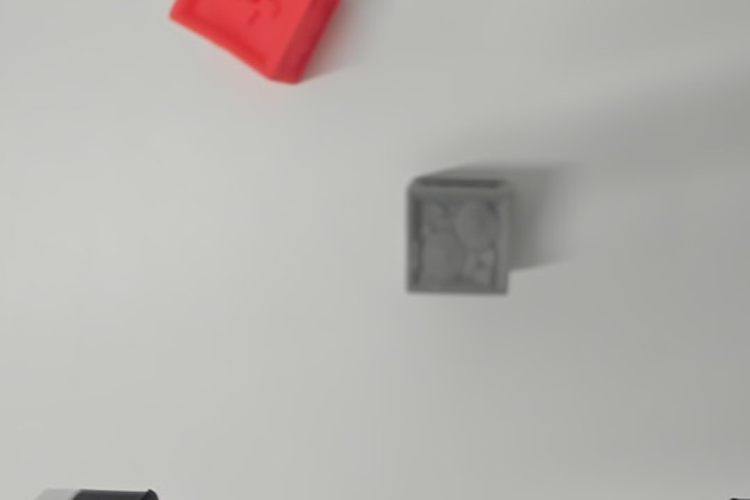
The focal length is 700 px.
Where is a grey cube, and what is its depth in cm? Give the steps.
Location: (459, 215)
Endpoints: (409, 235), (508, 235)
Size in pixels = 508 - 409 = 99 px
True size ≈ 5.0 cm
Depth = focal length × true size / size in pixels = 700 × 5.0 / 99 = 35.4 cm
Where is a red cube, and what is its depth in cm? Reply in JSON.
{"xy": [273, 29], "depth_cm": 33.2}
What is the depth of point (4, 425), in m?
0.443
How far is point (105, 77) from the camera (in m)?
0.387
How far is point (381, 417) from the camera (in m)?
0.440
